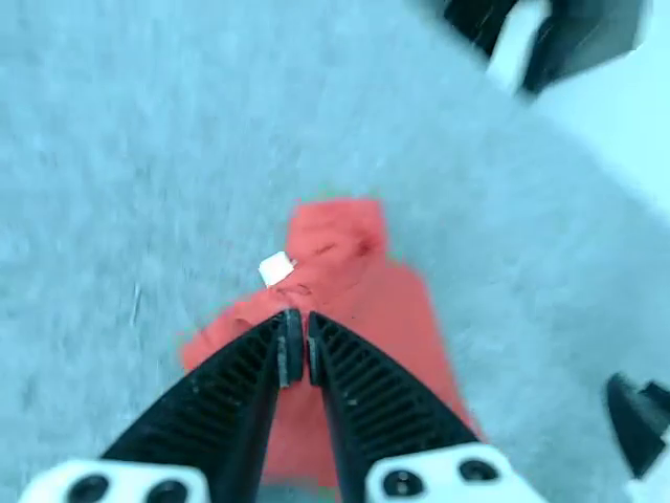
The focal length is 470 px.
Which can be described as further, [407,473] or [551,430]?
[551,430]

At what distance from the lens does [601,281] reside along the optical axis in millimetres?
444

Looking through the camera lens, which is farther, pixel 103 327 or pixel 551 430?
pixel 551 430

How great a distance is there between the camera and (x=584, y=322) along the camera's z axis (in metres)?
0.430

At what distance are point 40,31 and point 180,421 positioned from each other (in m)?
0.306

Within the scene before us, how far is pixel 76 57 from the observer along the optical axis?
303 millimetres

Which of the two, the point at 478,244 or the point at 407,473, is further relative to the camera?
the point at 478,244

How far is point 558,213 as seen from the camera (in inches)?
17.07

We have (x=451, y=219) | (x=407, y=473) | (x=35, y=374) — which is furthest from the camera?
(x=451, y=219)

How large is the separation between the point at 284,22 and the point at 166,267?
0.661 feet

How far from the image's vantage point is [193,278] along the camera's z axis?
310 millimetres

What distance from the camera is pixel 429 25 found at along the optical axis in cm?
40.5

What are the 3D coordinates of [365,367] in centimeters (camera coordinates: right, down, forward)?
(1.0, 2.8, 10.8)

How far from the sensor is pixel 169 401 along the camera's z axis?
94mm

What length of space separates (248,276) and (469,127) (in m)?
0.230

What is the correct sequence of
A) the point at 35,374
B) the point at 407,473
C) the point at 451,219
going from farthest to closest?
the point at 451,219 > the point at 35,374 > the point at 407,473

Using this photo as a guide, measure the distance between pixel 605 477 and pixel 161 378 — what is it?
387mm

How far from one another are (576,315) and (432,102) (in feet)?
0.750

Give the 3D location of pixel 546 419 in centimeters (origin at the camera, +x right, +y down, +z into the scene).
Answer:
(18.8, 14.5, 40.0)

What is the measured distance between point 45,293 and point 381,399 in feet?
0.829

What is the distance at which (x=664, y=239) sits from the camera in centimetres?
48.2

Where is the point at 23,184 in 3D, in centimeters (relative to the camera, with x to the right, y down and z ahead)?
(-17.7, -3.6, 28.4)

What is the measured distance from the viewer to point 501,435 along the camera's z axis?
381 millimetres
